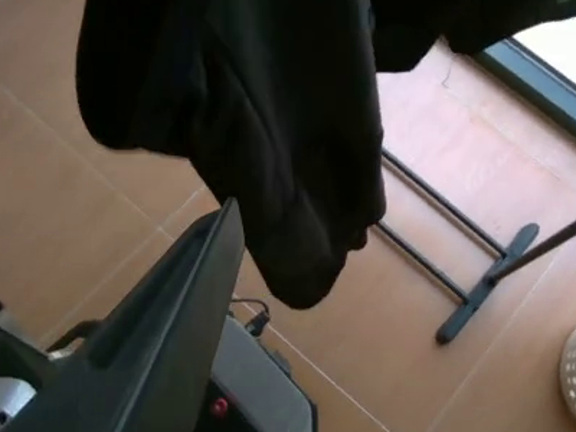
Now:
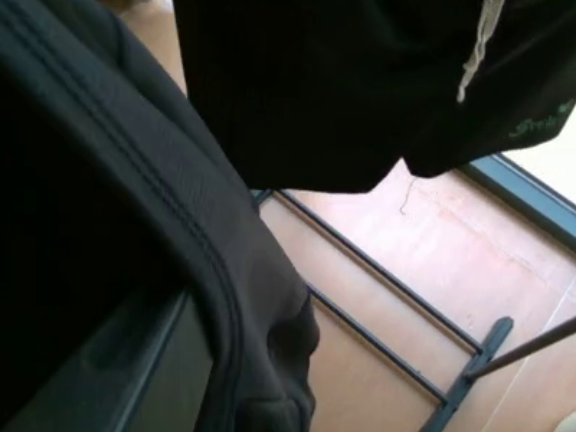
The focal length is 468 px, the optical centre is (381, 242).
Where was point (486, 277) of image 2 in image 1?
[514, 184]
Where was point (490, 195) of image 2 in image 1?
[524, 101]
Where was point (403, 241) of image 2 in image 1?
[432, 145]
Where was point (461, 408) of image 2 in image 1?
[482, 307]
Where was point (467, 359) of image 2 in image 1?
[491, 262]
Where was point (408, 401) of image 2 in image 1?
[430, 298]
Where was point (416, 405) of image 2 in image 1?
[439, 303]
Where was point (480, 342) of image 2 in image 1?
[505, 246]
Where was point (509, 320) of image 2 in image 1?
[535, 226]
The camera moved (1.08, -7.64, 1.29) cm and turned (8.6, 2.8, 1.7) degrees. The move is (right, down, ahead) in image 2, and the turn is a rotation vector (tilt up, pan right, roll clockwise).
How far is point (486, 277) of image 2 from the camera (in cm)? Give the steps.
In image 1: (514, 184)
Lens distortion: small
Without the rotation = (514, 184) rotated by (-8.6, -2.8, -1.7) degrees = (488, 251)
Disparity in y = 251 − 277 = -26 px
Pixels from centre = 251 − 242 = 9 px
Depth = (focal length × move down − pixels from centre × move ahead) / disparity = (468 × (-7.64) − 9 × 1.29) / (-26) = (-3575.52 − 11.61) / (-26) = -3587.13 / (-26) = 138.0 cm
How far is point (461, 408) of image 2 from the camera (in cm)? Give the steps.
In image 1: (482, 307)
Lens distortion: small
Without the rotation = (482, 307) rotated by (-8.6, -2.8, -1.7) degrees = (464, 377)
Disparity in y = 377 − 408 = -31 px
Pixels from centre = 377 − 242 = 135 px
Depth = (focal length × move down − pixels from centre × move ahead) / disparity = (468 × (-7.64) − 135 × 1.29) / (-31) = (-3575.52 − 174.15) / (-31) = -3749.67 / (-31) = 121.0 cm
